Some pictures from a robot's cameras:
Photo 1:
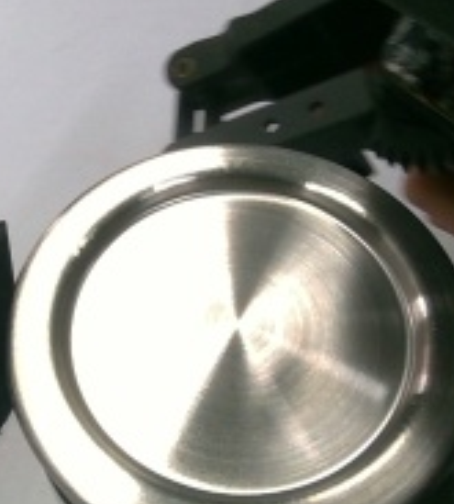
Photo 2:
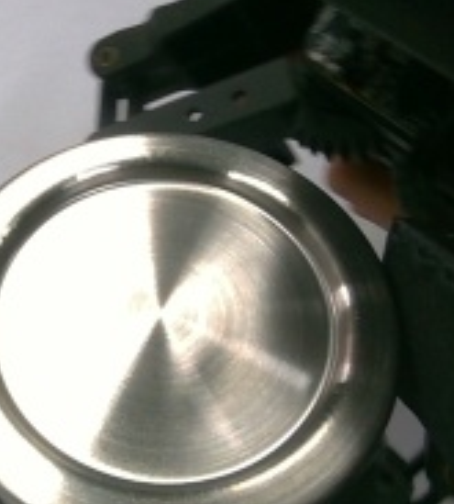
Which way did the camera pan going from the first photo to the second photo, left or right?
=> Right
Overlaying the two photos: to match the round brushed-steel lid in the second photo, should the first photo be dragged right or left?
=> Left
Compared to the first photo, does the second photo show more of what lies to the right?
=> Yes
